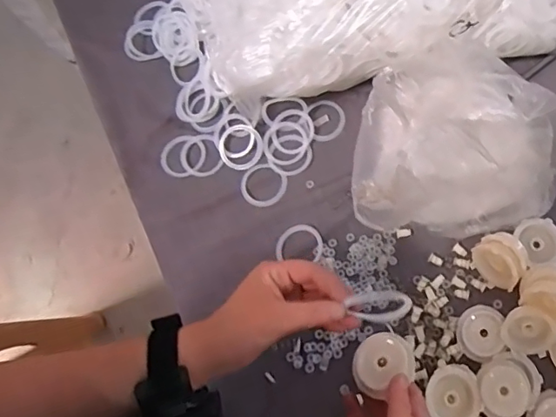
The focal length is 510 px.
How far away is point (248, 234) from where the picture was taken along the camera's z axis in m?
0.621

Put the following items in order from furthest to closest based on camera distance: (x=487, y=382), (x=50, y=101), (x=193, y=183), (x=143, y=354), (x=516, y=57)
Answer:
1. (x=50, y=101)
2. (x=193, y=183)
3. (x=516, y=57)
4. (x=487, y=382)
5. (x=143, y=354)

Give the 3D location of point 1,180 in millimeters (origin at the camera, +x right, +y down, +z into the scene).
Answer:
(-761, -95, 1689)

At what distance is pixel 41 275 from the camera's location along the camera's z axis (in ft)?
5.038

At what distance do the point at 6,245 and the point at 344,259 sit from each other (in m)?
1.283

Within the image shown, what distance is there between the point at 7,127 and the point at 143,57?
3.982 feet

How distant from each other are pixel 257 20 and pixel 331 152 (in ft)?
0.573

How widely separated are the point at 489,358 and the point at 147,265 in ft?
3.612

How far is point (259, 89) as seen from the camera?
0.599 meters

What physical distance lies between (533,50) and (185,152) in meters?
0.444

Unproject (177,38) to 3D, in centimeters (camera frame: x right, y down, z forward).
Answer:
(-12.6, -22.6, 69.9)

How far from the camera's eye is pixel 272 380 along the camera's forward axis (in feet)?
1.881

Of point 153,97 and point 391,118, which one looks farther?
point 153,97

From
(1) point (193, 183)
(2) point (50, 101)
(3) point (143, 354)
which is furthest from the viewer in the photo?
(2) point (50, 101)

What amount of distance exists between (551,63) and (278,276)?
43.1 centimetres

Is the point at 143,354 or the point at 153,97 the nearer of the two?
the point at 143,354

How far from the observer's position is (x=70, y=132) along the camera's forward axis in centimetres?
162.3

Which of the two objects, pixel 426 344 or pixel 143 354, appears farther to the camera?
pixel 426 344

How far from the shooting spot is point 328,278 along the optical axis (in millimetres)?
422

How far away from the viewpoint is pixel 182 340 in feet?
1.387

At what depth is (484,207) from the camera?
1.678ft

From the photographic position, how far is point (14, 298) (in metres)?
1.538

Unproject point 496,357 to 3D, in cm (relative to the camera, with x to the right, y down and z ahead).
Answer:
(22.0, 15.1, 49.4)
